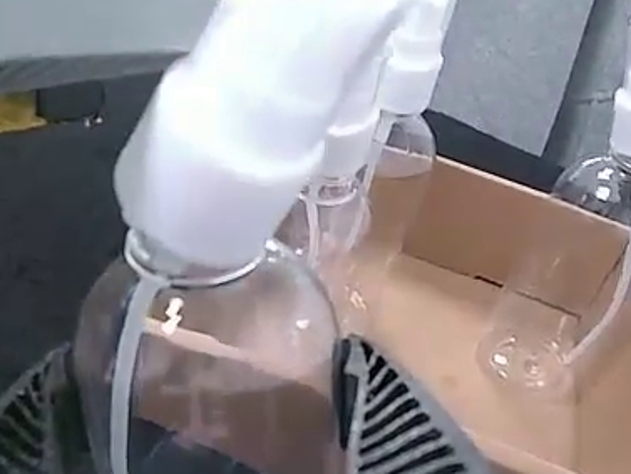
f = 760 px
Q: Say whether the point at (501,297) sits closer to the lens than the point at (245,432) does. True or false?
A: False
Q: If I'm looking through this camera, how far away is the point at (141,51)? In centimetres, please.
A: 9.3
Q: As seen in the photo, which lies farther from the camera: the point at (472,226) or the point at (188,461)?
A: point at (472,226)
